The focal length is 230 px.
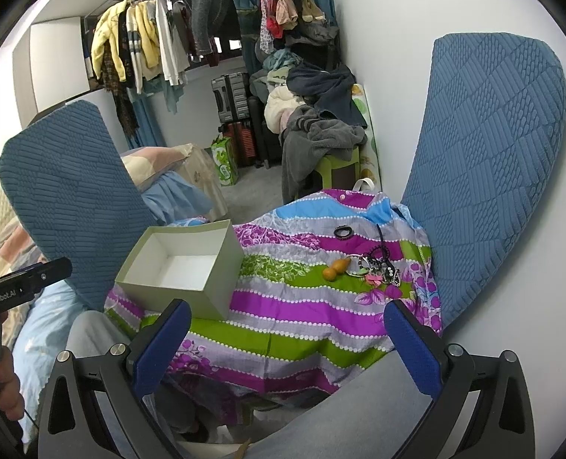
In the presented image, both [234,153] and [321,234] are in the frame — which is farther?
[234,153]

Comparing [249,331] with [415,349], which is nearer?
[415,349]

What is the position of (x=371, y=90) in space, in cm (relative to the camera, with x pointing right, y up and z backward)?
(42.0, 66.9, -89.3)

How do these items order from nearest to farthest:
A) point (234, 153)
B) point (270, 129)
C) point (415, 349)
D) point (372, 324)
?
point (415, 349)
point (372, 324)
point (270, 129)
point (234, 153)

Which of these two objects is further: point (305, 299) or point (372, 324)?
point (305, 299)

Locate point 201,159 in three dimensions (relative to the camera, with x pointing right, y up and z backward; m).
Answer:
(-0.398, 0.343, -1.031)

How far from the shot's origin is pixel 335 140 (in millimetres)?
809

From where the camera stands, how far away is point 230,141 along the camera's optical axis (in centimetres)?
167.6

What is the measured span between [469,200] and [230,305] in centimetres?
48.4

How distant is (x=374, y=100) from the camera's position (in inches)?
34.64

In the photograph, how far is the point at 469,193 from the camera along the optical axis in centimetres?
28.1

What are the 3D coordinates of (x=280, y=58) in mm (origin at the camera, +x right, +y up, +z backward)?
(-25, 1228, -1305)

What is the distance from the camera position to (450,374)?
4.8 centimetres

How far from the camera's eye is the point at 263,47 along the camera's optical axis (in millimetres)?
1048

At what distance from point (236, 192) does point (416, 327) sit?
5.549 ft

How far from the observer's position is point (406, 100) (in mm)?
558

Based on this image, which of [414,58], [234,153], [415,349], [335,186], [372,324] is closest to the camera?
[415,349]

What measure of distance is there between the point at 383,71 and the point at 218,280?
0.921 metres

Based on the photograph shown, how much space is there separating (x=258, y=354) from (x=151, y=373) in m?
0.336

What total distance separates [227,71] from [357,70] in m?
1.446

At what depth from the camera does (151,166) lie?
2.160 ft

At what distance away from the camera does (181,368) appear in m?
0.384

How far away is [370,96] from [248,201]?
1035 mm
